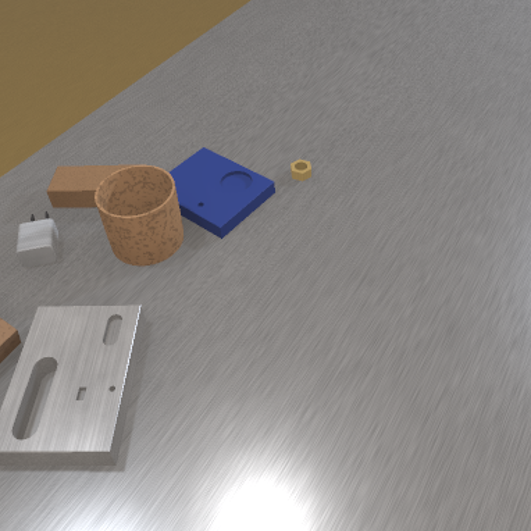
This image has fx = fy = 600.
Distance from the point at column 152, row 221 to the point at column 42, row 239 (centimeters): 10.4
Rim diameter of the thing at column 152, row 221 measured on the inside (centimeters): 6.2
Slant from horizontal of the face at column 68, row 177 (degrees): 0
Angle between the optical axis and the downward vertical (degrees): 41
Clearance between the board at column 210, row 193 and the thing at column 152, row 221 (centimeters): 0.7
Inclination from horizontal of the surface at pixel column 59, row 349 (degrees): 0
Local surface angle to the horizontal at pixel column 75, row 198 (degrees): 89
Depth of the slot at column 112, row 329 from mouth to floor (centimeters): 0.6
